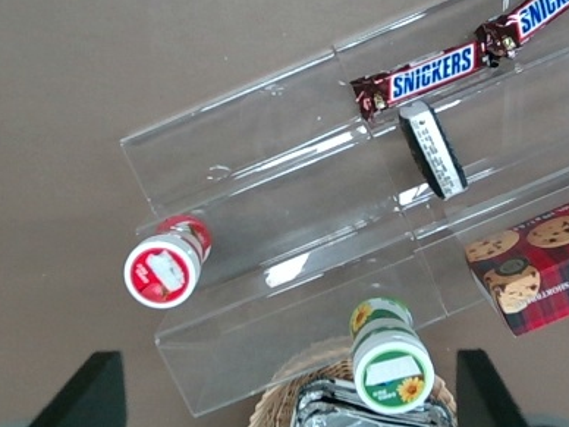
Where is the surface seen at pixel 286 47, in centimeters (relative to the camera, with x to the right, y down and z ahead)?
(0.2, -16.1, 55.4)

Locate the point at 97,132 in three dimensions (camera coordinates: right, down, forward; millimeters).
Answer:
(-183, -80, 585)

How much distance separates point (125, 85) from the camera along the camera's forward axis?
57.1 cm

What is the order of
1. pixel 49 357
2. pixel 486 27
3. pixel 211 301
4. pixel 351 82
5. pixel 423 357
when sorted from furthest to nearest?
1. pixel 49 357
2. pixel 211 301
3. pixel 351 82
4. pixel 486 27
5. pixel 423 357

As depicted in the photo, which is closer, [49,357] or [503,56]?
[503,56]

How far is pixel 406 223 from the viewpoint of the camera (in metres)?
0.580

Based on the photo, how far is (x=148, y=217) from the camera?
603 millimetres

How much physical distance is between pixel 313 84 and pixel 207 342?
255 millimetres

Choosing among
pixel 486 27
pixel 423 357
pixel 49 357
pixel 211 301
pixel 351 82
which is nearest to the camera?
pixel 423 357

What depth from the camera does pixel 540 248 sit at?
0.382 m

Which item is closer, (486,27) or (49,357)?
(486,27)

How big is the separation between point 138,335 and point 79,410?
1.741ft

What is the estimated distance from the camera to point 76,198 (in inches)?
23.78

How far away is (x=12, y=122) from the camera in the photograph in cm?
58.9

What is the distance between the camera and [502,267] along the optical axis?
38.5cm

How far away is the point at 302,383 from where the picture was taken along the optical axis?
0.582 meters

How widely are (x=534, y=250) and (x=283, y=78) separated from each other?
11.34 inches

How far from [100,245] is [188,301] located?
0.113 metres

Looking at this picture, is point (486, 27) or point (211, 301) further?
point (211, 301)

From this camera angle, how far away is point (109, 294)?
24.70 inches

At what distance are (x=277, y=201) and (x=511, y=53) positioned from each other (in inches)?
10.31

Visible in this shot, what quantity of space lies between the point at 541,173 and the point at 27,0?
0.525m

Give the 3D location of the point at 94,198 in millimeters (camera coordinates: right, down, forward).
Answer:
(-189, -16, 603)
